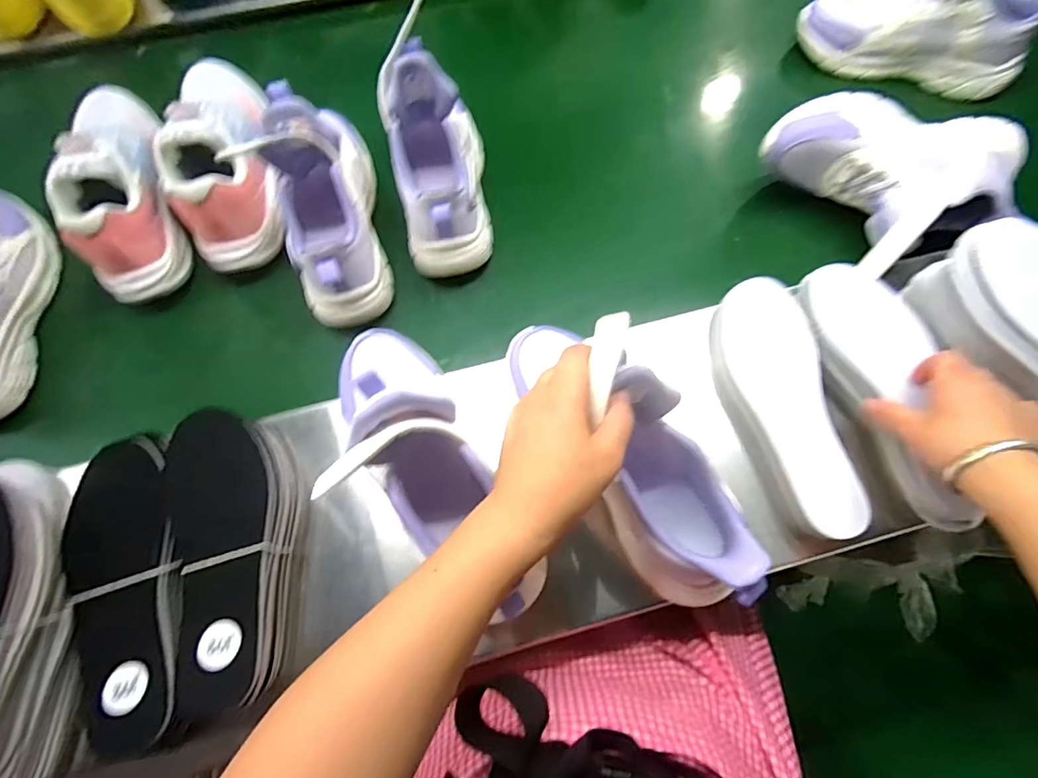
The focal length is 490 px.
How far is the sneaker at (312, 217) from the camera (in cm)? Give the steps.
Edge pixels: (266, 88), (393, 298)
Real span parallel to the image plane ~ 23.4 cm
Span in pixels = sqrt((393 - 266)**2 + (298 - 88)**2) = 245 px
Distance from the camera = focal length * real span / span in pixels = 490 * 23.4 / 245 = 46.8 cm
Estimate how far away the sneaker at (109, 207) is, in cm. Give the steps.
Edge pixels: (88, 91), (142, 303)
Real span parallel to the image plane ~ 21.7 cm
Span in pixels = sqrt((142 - 88)**2 + (303 - 91)**2) = 219 px
Distance from the camera = focal length * real span / span in pixels = 490 * 21.7 / 219 = 48.6 cm
